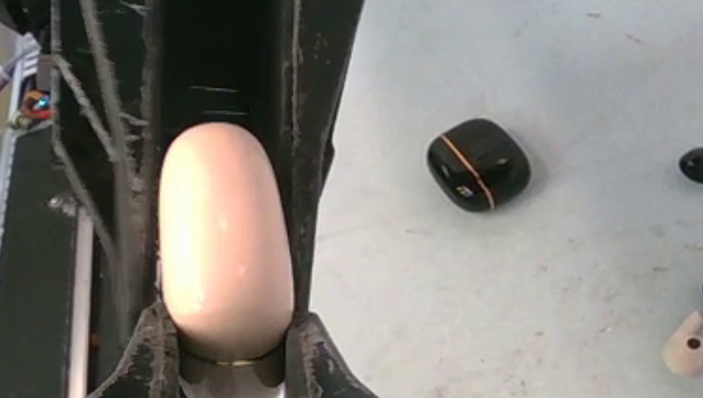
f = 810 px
Query: Which one's nearer, the spot at (301, 271) or the spot at (374, 154)?
Result: That's the spot at (301, 271).
Query: What depth would a depth sensor at the camera report for the spot at (128, 44)? Report lengths in cm. Round it.
Result: Around 16 centimeters.
Query: Tell me how far into the scene the spot at (15, 49) sits, measured from the camera. Report lengths in cm. Round it.
Result: I'd estimate 65 centimeters.
Query: Between the spot at (136, 132) and the spot at (534, 271), which is at greater depth?
Result: The spot at (534, 271) is farther.
Query: Need depth of the spot at (243, 83) from the camera. Report lengths in cm. Round it.
Result: It's 21 centimeters away.
Query: Next, the distance between the spot at (301, 271) and the spot at (534, 271). Report lengths in cm. Round it.
Result: Roughly 27 centimeters in a straight line.
